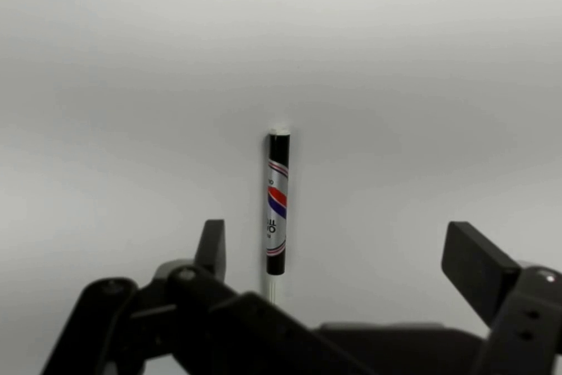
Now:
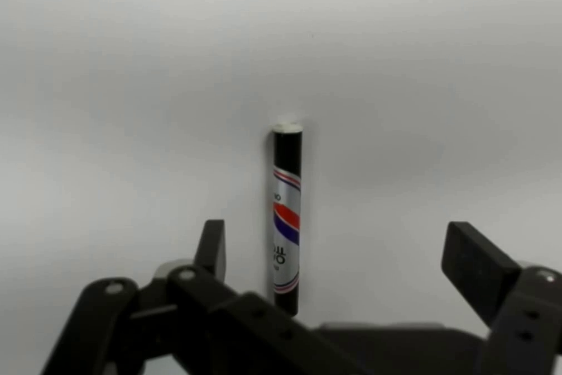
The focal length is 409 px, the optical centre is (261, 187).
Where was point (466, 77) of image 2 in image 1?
[407, 100]
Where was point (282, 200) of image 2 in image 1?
[274, 184]
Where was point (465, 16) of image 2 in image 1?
[405, 57]
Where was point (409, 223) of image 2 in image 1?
[369, 206]
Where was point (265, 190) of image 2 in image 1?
[262, 178]
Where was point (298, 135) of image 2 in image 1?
[287, 137]
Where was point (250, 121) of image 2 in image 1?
[253, 126]
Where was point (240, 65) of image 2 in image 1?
[247, 86]
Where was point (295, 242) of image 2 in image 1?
[283, 217]
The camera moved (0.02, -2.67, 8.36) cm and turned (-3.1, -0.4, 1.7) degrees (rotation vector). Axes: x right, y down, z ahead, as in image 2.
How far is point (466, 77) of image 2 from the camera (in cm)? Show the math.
In image 1: (407, 100)
Lens distortion: small
Corrected for the turn = (407, 100) rotated by (3.1, 0.4, -1.7) degrees = (409, 72)
Parallax in x = 409 - 466 = -57 px
Pixels from centre = 409 - 261 = 148 px
Depth = (focal length × move right - pixels from centre × move ahead) / parallax = (409 × 0.02 - 148 × 8.36) / (-57) = (8.18 - 1237.28) / (-57) = -1229.1 / (-57) = 21.6 cm
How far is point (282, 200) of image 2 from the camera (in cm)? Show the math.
In image 1: (274, 184)
Lens distortion: small
Corrected for the turn = (274, 184) rotated by (3.1, 0.4, -1.7) degrees = (276, 161)
Parallax in y = 161 - 200 = -39 px
Pixels from centre = 161 - 187 = -26 px
Depth = (focal length × move down - pixels from centre × move ahead) / parallax = (409 × (-2.67) - (-26) × 8.36) / (-39) = (-1092.03 - (-217.36)) / (-39) = -874.67 / (-39) = 22.4 cm
